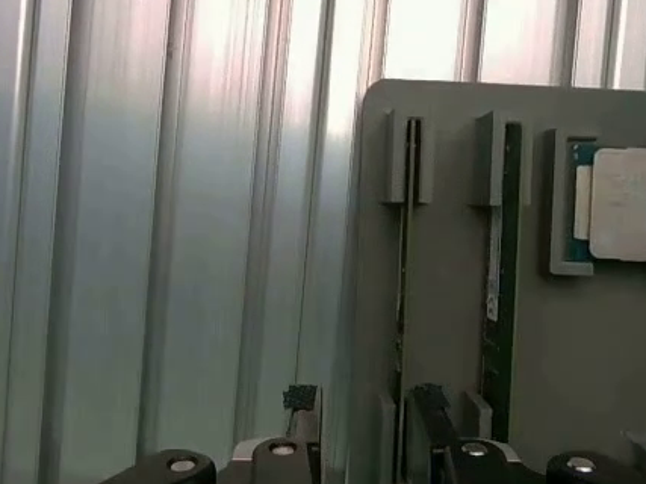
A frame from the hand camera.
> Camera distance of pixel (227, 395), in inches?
9.7 in
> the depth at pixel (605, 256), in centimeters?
22.8 cm
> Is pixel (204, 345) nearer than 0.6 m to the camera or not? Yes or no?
yes
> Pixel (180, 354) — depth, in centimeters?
24.6 cm
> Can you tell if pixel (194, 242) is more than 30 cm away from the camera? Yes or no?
no
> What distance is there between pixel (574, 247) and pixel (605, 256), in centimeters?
1.2 cm
